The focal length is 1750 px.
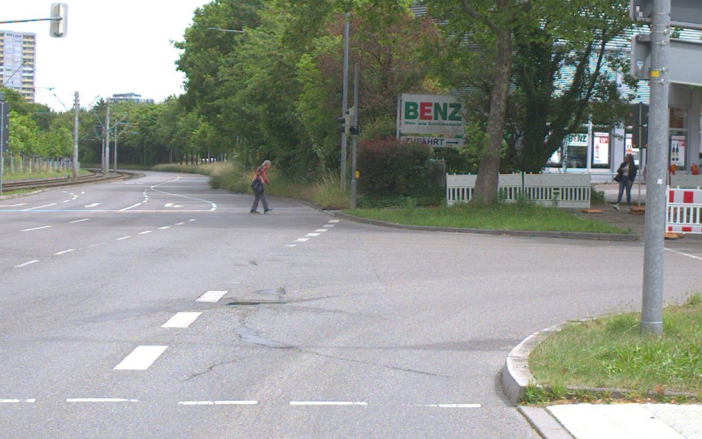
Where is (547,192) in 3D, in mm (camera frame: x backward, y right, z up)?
(-49139, 5504, 752)

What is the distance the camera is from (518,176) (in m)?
49.3

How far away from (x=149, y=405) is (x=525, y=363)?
285cm

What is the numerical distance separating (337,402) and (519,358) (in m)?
2.93

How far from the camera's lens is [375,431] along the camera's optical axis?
1016cm

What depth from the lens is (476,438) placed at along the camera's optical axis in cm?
994

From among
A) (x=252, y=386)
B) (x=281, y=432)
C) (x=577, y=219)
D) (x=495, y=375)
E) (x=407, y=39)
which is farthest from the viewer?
(x=407, y=39)

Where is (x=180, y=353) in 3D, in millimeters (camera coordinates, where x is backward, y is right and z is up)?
(-13815, -1349, -1049)

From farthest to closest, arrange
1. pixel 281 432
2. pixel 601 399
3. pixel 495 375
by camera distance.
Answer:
pixel 495 375
pixel 601 399
pixel 281 432

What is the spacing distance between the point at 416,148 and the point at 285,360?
4044 cm

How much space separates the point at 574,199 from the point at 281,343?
34601 mm

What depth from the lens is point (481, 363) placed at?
13.5 metres

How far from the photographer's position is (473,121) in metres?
55.2

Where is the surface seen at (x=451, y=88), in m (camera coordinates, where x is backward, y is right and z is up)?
(-59.82, 3.44, 4.44)

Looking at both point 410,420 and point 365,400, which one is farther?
point 365,400

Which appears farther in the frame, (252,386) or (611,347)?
(611,347)

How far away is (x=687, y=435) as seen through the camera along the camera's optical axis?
9982mm

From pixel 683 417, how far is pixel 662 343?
299 centimetres

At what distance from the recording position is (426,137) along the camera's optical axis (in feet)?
181

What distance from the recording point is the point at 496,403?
1159 centimetres

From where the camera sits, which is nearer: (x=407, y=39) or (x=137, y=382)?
(x=137, y=382)

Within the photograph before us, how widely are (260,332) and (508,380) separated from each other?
363cm

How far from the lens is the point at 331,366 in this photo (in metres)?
13.2
